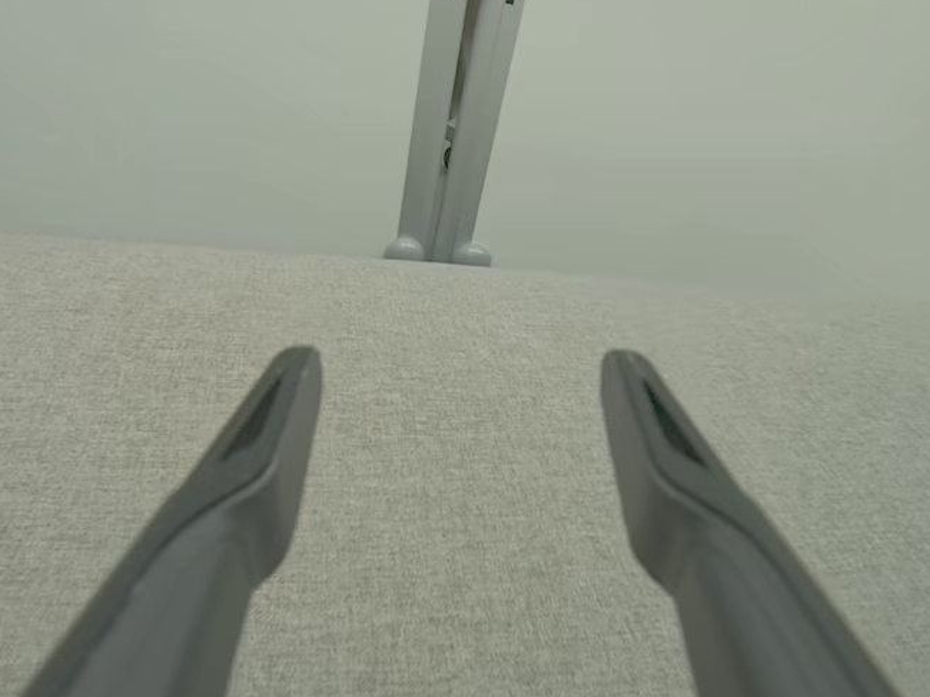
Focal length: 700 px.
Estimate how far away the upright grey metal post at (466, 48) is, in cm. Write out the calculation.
True size ≈ 8.0 cm
Edge pixels: (423, 41), (512, 56)
Size in pixels = √((512 - 423)² + (56 - 41)²) = 90 px
Depth = focal length · true size / size in pixels = 700 · 8.0 / 90 = 62.2 cm
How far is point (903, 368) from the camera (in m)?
0.35
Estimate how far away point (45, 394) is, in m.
0.23
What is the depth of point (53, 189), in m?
0.62
